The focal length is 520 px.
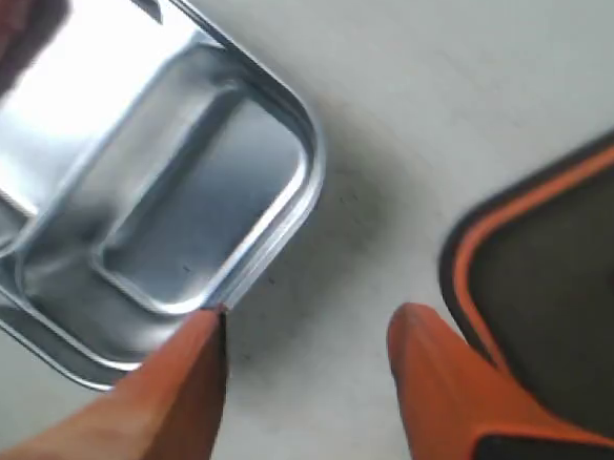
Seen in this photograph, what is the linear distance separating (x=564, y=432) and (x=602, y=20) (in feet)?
0.74

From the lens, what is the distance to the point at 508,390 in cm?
8.3

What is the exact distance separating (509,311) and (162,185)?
0.597ft

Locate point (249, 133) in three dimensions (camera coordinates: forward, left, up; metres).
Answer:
(0.253, 0.028, 0.047)

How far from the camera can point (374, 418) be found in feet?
0.88

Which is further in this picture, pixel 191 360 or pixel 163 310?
pixel 163 310

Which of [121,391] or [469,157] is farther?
[469,157]

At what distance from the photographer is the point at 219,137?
255 mm

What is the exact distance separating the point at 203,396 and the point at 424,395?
1.61 inches

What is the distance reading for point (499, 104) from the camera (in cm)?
24.2

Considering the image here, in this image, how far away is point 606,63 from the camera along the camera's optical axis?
0.23 meters

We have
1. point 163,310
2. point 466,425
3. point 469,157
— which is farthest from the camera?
point 163,310

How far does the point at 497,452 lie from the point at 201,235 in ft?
0.70

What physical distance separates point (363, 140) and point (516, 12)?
0.09 metres

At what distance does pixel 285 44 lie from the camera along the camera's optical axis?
24.7cm

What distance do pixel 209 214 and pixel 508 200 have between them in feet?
0.48

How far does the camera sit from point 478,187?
0.812 ft

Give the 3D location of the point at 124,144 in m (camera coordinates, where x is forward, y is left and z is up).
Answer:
(0.258, 0.090, 0.043)

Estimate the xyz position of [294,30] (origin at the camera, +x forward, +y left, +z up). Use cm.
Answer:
(24.6, 0.6, 9.6)

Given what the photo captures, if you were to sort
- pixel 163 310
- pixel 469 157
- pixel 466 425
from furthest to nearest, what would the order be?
pixel 163 310 > pixel 469 157 > pixel 466 425

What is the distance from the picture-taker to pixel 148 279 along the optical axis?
0.890ft

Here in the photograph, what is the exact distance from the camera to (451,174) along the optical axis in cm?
24.7

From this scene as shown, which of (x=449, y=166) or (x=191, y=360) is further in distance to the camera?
(x=449, y=166)
